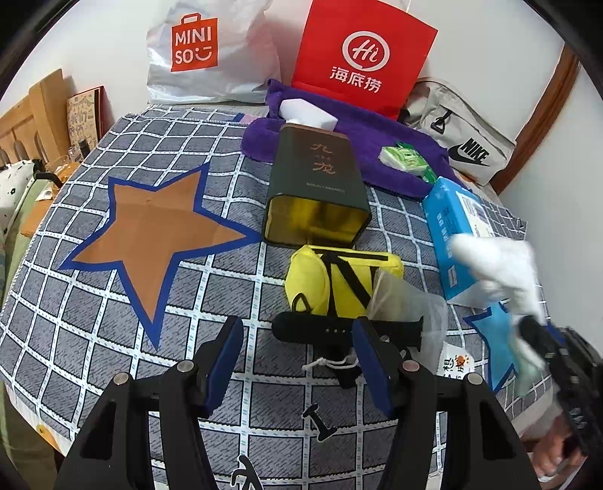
The estimated depth of the spot at column 199, row 366 from the camera is 2.9 in.
Behind the spot at column 236, row 239, at a greater camera distance, sits the spot at column 354, row 74, by 4.5 in.
The distance from the camera to the spot at column 242, row 409 is 5.1 in.
Relative to the camera, the spot at column 432, row 384 sits at a depth of 2.4 in.
